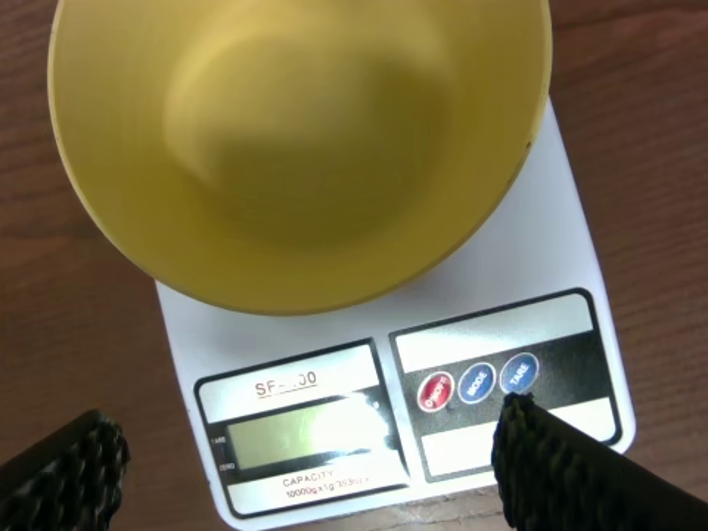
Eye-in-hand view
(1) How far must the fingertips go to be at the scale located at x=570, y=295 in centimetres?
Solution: 11.3
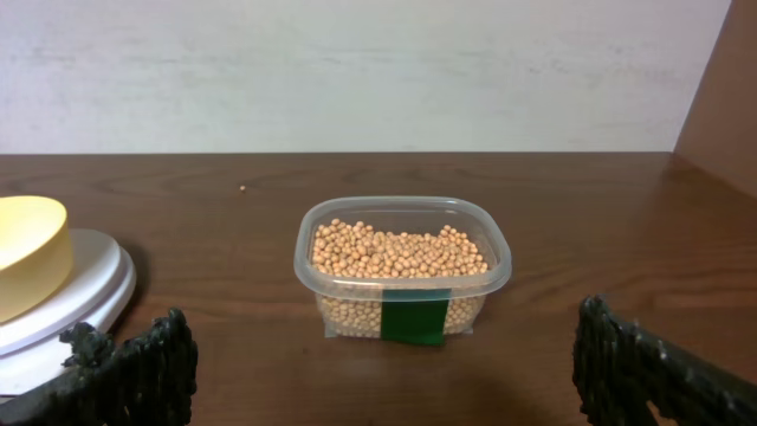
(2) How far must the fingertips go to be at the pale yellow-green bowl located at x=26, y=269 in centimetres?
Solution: 27.7
